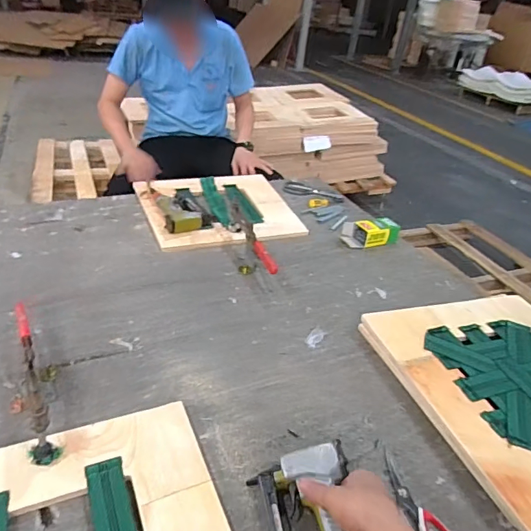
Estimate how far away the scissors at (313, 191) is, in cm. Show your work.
Edges: (283, 185), (344, 197)
Real size across the line of sight ≈ 21.5 cm
Apparent size = √((344 − 283)² + (197 − 185)²) = 62 px
Focal length ≈ 440 px
Depth = focal length × real size ÷ apparent size = 440 × 21.5 ÷ 62 = 152.6 cm
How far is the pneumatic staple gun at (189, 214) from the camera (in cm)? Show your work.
Edges: (165, 226), (213, 217)
Real size across the line of sight ≈ 14.1 cm
Apparent size = √((213 − 165)² + (226 − 217)²) = 49 px
Depth = focal length × real size ÷ apparent size = 440 × 14.1 ÷ 49 = 126.6 cm
